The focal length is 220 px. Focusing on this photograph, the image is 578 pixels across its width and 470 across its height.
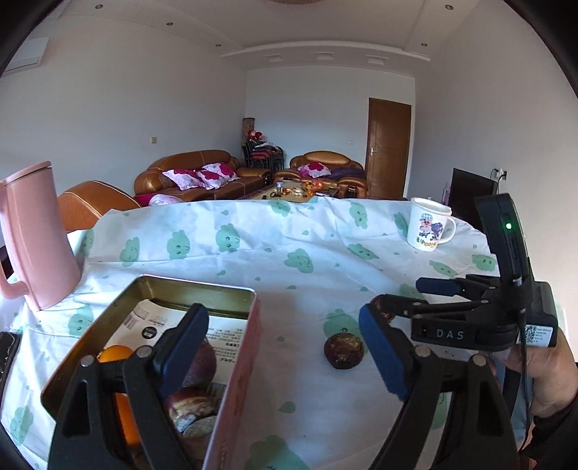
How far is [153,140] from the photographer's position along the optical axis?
2.259 m

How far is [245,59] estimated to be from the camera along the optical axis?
3.135m

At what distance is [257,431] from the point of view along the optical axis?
122mm

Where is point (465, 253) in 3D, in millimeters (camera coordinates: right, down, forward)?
(394, 14, 357)

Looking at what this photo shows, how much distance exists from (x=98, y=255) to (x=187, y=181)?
213.6 centimetres

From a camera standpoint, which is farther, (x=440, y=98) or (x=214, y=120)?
(x=214, y=120)

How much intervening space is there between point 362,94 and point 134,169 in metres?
4.124

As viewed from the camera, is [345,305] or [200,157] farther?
[200,157]

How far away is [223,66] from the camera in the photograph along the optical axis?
3.012 meters

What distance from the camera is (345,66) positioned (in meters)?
3.184

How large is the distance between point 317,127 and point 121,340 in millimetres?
4572

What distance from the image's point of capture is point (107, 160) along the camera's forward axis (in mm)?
1700

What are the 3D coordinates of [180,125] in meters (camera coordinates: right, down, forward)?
(-1.497, -1.779, 2.637)

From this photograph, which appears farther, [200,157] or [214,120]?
[214,120]

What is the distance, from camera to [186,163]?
262.9 cm

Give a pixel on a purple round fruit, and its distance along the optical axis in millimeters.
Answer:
[201, 362], 137 millimeters

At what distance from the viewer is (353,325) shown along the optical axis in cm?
22.9

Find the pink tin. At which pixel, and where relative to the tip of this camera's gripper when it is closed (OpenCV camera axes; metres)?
(238, 365), offset (-0.031, 0.048, 0.007)

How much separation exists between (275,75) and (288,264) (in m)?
4.944
